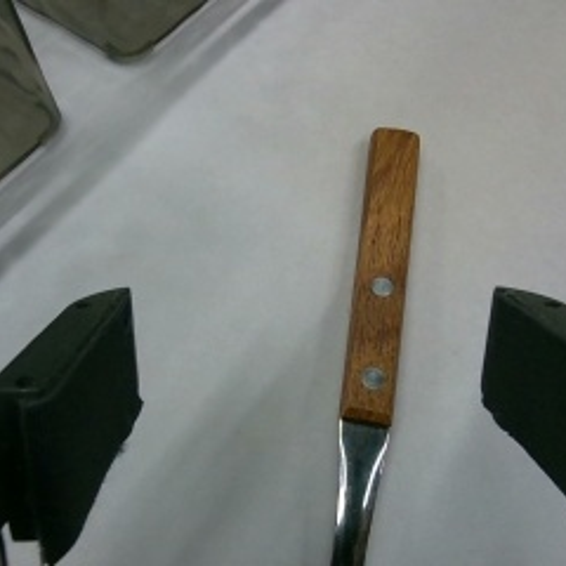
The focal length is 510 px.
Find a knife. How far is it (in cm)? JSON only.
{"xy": [392, 170], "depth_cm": 16.1}
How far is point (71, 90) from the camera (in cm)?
18.5
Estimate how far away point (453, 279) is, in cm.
15.7
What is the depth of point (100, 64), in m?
0.191
